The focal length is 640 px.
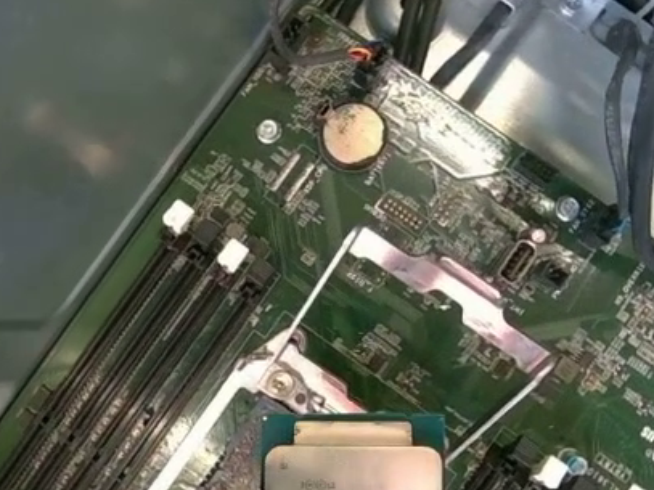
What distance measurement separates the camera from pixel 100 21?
0.417 ft

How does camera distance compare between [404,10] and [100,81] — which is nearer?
[100,81]

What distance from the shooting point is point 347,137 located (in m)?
0.21

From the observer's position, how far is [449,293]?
20.7cm

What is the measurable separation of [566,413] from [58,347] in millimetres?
166

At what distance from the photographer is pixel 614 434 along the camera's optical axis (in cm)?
20.3

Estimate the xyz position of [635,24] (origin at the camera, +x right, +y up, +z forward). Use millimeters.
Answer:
(107, 76, 226)

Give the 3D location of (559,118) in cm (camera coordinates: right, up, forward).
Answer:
(8.2, 4.4, 22.7)

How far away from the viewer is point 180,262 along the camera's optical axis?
0.21m

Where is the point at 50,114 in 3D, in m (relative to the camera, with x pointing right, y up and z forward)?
(-0.057, 0.027, 0.131)

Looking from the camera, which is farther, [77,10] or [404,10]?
[404,10]

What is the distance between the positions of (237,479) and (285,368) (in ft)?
0.13

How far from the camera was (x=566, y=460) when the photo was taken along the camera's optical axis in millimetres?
197

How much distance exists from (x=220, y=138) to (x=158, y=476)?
11.2 cm

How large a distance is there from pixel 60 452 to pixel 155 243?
7.4 cm

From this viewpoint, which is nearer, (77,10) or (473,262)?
(77,10)

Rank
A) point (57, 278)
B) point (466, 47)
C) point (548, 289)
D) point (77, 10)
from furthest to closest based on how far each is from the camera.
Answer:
point (466, 47), point (548, 289), point (57, 278), point (77, 10)

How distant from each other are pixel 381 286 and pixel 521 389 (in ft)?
0.18

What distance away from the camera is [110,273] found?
20.7 centimetres

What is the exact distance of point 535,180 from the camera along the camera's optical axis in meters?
0.21

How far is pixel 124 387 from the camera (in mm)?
203

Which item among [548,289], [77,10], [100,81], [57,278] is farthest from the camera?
[548,289]

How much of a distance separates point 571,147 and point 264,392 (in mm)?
136
